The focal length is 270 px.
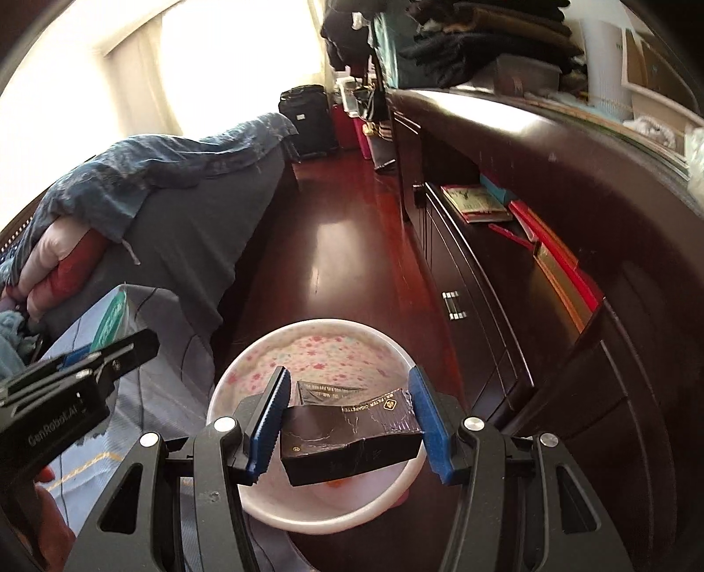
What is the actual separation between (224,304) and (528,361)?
1.04 metres

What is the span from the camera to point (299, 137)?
2079 mm

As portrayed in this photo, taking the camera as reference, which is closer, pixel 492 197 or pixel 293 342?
pixel 293 342

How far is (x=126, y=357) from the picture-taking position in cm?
9.9

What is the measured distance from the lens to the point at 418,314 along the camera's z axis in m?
0.83

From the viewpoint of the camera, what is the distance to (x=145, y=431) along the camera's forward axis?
0.673ft

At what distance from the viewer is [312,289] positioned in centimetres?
99.8

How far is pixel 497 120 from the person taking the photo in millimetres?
207

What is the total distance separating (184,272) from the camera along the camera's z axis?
0.61 metres

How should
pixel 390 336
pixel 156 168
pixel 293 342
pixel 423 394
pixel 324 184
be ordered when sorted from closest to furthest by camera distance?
pixel 423 394 < pixel 293 342 < pixel 156 168 < pixel 390 336 < pixel 324 184

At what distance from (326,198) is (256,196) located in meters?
0.54

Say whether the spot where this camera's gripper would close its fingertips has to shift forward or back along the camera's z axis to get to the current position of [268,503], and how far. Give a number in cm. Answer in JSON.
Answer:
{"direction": "forward", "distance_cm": 6.1}

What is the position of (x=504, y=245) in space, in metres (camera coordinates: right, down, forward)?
(0.294, -0.107, 0.437)

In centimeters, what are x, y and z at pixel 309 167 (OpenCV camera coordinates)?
(-32.5, -115.2, 208.3)

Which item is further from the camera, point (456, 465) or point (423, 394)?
point (423, 394)

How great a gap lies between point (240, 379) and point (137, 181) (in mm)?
519

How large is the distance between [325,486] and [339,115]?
2.59 m

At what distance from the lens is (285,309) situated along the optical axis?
94.4cm

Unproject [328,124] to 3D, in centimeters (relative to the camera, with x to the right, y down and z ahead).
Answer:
(-17.8, -161.7, 206.0)

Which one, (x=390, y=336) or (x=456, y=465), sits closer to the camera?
(x=456, y=465)

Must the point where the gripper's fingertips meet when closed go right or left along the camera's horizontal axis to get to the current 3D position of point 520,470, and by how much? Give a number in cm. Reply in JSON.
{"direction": "right", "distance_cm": 5.0}

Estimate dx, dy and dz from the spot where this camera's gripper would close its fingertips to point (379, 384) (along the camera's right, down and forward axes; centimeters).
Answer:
(3.9, 6.8, 20.5)

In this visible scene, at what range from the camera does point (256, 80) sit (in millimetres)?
1859

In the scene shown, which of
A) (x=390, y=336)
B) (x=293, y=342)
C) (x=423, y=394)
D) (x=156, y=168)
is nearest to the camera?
(x=423, y=394)

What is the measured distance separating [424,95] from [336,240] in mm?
830

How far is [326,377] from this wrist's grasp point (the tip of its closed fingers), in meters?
0.25

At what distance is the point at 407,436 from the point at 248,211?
1142 millimetres
